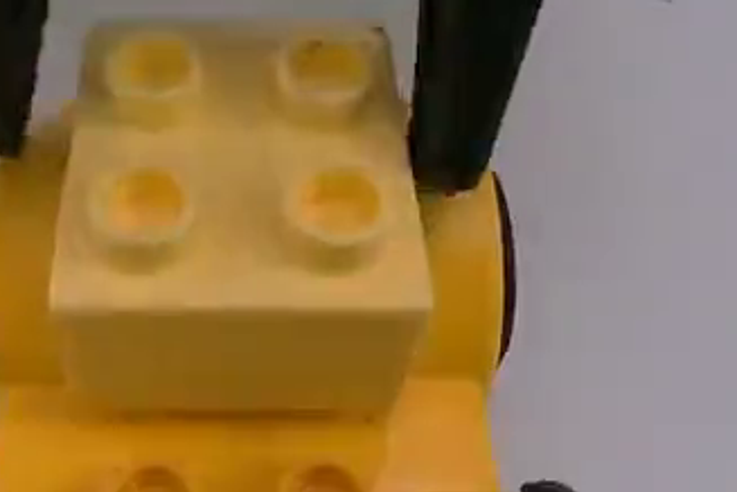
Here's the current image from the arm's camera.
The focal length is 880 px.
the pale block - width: 1.3 inches.
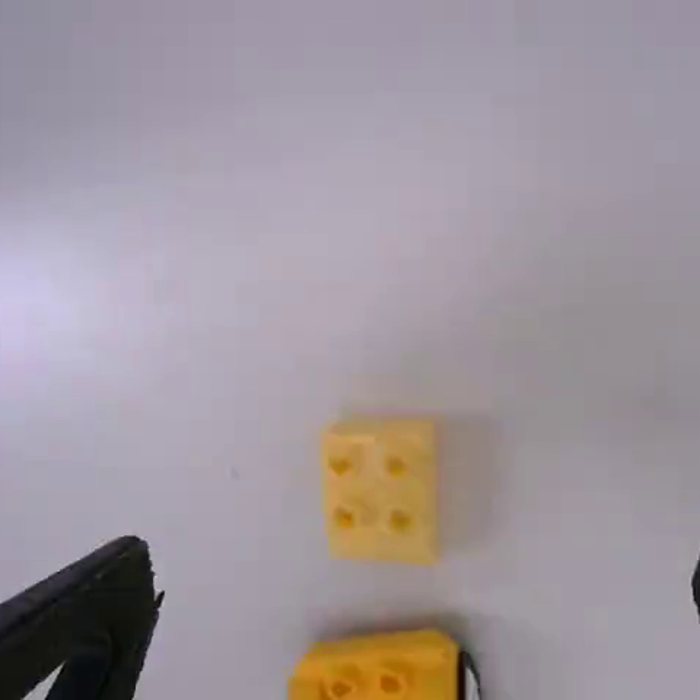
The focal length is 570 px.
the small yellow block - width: 1.4 inches.
